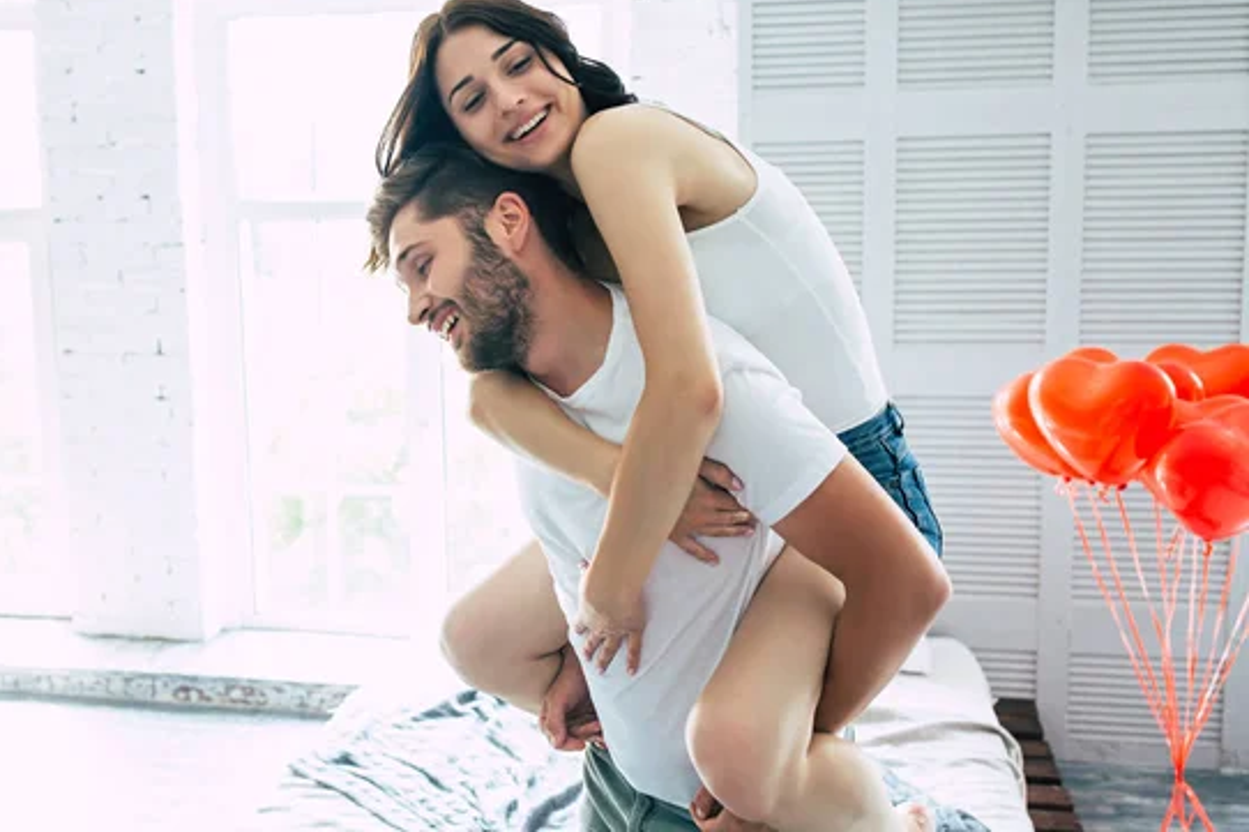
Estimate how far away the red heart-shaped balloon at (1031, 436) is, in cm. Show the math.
Opposite edges: (1019, 375), (1067, 481)
Physical size ~ 22.7 cm
Apparent size = sqrt((1067 - 1019)**2 + (481 - 375)**2) = 116 px
Focal length ~ 1240 px
Depth = focal length * physical size / apparent size = 1240 * 22.7 / 116 = 242.7 cm
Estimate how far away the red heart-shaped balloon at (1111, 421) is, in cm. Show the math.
Opposite edges: (1029, 405), (1174, 405)
Physical size ~ 26.4 cm
Apparent size = 1174 - 1029 = 145 px
Depth = focal length * physical size / apparent size = 1240 * 26.4 / 145 = 225.8 cm
